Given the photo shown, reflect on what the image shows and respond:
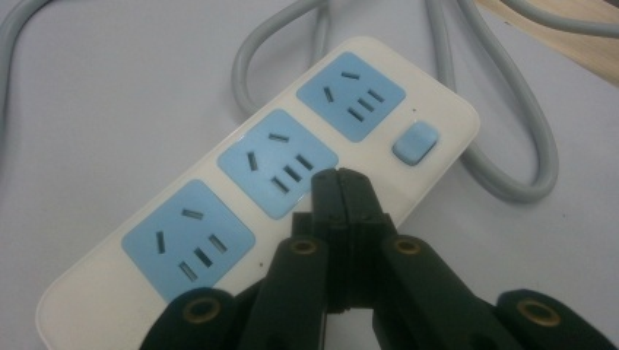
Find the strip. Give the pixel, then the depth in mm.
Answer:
[270,181], 116 mm

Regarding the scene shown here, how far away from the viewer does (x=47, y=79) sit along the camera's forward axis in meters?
0.169

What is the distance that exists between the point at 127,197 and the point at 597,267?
21.0cm

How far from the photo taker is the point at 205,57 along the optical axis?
177 mm

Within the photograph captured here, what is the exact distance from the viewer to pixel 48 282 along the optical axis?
130mm

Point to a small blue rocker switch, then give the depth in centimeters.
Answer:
(415, 140), 12.2 centimeters

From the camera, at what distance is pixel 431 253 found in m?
0.068

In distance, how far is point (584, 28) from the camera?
19.0 centimetres

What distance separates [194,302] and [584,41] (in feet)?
0.884

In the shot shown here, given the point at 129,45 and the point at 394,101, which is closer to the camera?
the point at 394,101

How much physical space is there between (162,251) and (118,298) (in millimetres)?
19

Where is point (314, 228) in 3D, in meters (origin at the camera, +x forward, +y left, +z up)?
(0.078, -0.001, -0.013)

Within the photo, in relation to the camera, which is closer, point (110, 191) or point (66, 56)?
point (110, 191)

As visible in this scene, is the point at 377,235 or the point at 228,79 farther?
the point at 228,79

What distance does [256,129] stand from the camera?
0.407 ft

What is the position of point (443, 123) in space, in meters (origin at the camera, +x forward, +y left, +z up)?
(0.127, -0.054, 0.021)

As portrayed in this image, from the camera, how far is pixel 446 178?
149mm

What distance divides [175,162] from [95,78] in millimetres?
71

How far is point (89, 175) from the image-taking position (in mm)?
149
